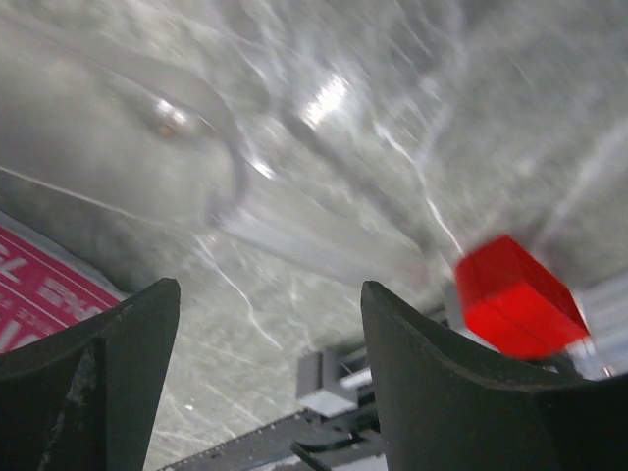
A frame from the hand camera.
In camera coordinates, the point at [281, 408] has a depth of 0.379 m.
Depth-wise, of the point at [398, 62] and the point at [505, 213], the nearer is the point at [398, 62].
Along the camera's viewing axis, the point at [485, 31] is 0.148 m out.
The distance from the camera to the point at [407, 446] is 0.094 m.
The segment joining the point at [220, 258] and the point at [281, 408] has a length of 0.202 m.
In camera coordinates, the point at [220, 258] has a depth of 0.237 m.
